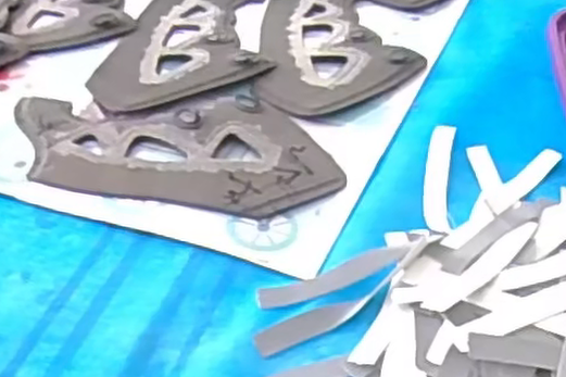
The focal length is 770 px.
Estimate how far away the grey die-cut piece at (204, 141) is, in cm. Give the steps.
Endpoints: (29, 170), (343, 170)
Actual size ≈ 19.9 cm
Size in pixels = 343 - 29 = 314 px
Distance from the camera = focal length · actual size / size in pixels = 770 · 19.9 / 314 = 48.8 cm
